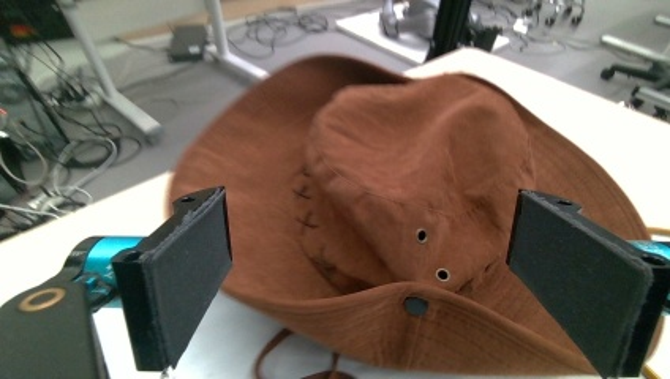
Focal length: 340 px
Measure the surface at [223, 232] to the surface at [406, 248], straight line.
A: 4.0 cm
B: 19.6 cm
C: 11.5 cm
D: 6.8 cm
C

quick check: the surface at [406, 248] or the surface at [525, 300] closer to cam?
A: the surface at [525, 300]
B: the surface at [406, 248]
B

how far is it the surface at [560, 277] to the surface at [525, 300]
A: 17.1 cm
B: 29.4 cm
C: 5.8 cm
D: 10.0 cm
A

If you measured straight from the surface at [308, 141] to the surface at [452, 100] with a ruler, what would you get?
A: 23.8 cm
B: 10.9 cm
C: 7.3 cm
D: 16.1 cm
B

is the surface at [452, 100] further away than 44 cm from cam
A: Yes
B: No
B

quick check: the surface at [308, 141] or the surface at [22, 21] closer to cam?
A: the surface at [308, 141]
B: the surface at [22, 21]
A

